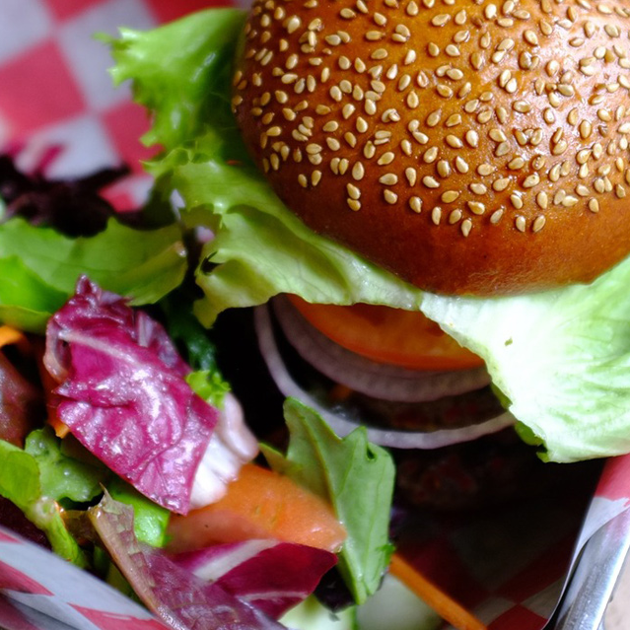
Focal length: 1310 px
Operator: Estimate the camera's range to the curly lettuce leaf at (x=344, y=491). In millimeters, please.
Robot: roughly 309 millimeters
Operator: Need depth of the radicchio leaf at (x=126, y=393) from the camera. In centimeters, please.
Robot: roughly 30.1 centimeters
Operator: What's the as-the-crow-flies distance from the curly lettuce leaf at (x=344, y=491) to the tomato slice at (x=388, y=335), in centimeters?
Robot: roughly 3.8 centimeters
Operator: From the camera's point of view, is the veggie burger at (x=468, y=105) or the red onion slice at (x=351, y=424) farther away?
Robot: the red onion slice
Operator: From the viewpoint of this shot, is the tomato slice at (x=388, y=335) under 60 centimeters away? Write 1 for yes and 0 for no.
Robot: 1
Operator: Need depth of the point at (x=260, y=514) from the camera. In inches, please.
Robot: roughly 12.1 inches
